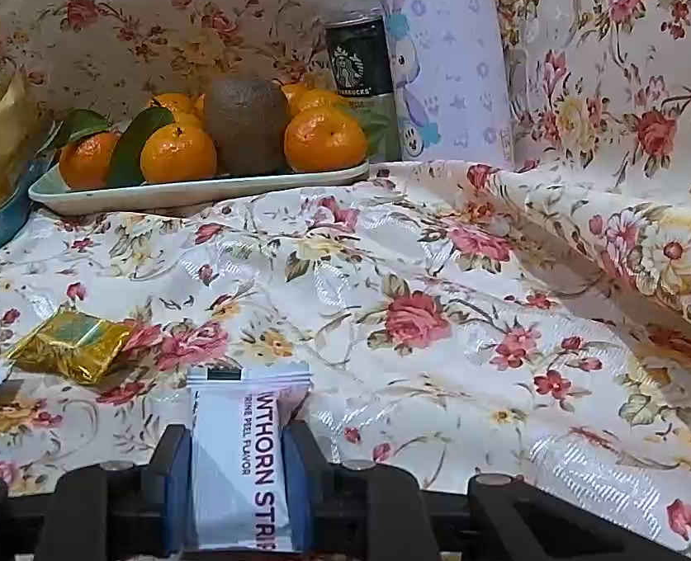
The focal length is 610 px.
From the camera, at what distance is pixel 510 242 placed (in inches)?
10.20

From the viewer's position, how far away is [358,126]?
1.047ft

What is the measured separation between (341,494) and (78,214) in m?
0.262

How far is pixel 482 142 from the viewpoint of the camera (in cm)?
31.3

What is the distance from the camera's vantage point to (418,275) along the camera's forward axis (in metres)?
0.233

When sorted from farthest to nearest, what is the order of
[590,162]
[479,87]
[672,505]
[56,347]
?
[479,87]
[590,162]
[56,347]
[672,505]

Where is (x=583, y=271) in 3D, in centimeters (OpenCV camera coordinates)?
(9.4, -0.4, 23.1)

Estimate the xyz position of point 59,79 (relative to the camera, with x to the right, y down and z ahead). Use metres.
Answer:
(-0.204, -0.150, 0.398)

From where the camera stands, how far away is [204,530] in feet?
0.395

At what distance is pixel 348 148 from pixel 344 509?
245mm

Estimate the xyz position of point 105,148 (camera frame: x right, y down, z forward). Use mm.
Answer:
(-130, -73, 314)

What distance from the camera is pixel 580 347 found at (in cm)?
19.2

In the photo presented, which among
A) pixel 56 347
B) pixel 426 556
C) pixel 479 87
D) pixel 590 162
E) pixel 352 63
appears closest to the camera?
pixel 426 556

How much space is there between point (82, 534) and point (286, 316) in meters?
0.154

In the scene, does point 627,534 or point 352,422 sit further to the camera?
point 352,422

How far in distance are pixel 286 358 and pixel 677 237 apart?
130 mm

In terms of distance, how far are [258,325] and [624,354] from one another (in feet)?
0.415

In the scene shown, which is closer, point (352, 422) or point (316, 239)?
point (352, 422)

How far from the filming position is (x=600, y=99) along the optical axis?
0.264m

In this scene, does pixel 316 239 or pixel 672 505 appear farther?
pixel 316 239

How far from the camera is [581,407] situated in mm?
174

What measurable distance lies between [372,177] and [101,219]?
14.2 cm

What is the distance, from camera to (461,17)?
0.296 meters
